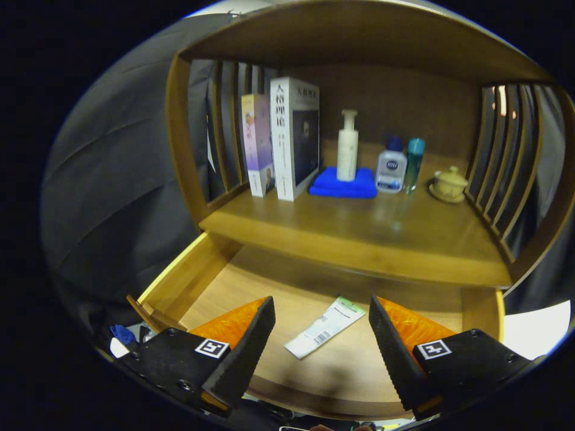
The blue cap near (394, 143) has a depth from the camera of 32 centimeters.
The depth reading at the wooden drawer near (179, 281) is 28 centimeters.
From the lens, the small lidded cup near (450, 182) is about 29 centimeters away.
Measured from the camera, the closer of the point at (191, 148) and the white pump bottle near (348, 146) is the point at (191, 148).
